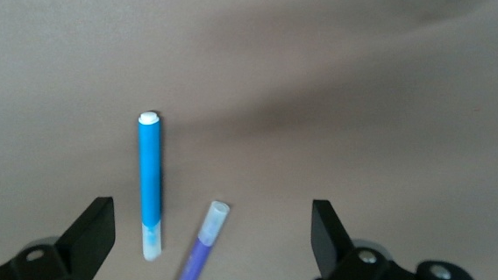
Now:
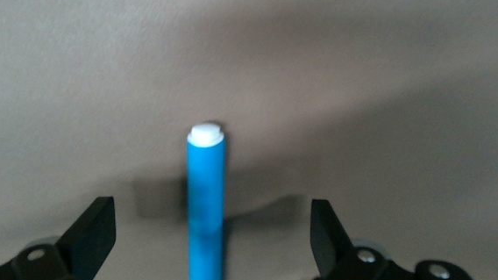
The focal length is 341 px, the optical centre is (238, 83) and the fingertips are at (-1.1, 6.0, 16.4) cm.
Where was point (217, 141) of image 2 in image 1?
[154, 121]
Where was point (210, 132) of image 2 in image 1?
[151, 115]
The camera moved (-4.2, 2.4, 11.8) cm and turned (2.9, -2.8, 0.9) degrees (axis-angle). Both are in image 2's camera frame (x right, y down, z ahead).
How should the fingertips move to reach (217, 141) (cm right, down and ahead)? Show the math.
Same point in image 1: (154, 121)
Lens distortion: small
Corrected for the turn = (154, 121) rotated by (-2.9, 2.8, -0.9) degrees = (172, 139)
Shift in x = 172 − 217 = -45 px
Pixels from centre = 172 − 238 = -66 px
Depth = (focal length × move right − pixels from centre × move ahead) / shift = (341 × (-4.2) − (-66) × 11.8) / (-45) = (-1432.2 − (-778.8)) / (-45) = -653.4 / (-45) = 14.5 cm
Right of the camera = (x − centre x) × depth / focal length = (217 − 238) × 14.5 / 341 = -0.9 cm
Down from the camera = (y − centre y) × depth / focal length = (141 − 83) × 14.5 / 341 = 2.5 cm
From the fingertips = (right, down, depth) − fingertips = (-0.9, 2.5, 14.5) − (-1.1, 6.0, 16.4) = (0.2, -3.5, -1.9) cm
Would closing now pinch that exact spot? no
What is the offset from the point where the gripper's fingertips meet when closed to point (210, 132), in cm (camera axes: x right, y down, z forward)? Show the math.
Same point in image 1: (151, 115)
Lens distortion: small
Corrected for the turn = (151, 115) rotated by (-2.9, 2.8, -0.9) degrees = (169, 133)
Shift in x = 169 − 210 = -41 px
Pixels from centre = 169 − 238 = -69 px
Depth = (focal length × move right − pixels from centre × move ahead) / shift = (341 × (-4.2) − (-69) × 11.8) / (-41) = (-1432.2 − (-814.2)) / (-41) = -618 / (-41) = 15.1 cm
Right of the camera = (x − centre x) × depth / focal length = (210 − 238) × 15.1 / 341 = -1.2 cm
Down from the camera = (y − centre y) × depth / focal length = (132 − 83) × 15.1 / 341 = 2.2 cm
From the fingertips = (right, down, depth) − fingertips = (-1.2, 2.2, 15.1) − (-1.1, 6.0, 16.4) = (-0.1, -3.8, -1.3) cm
Would closing now pinch that exact spot? no
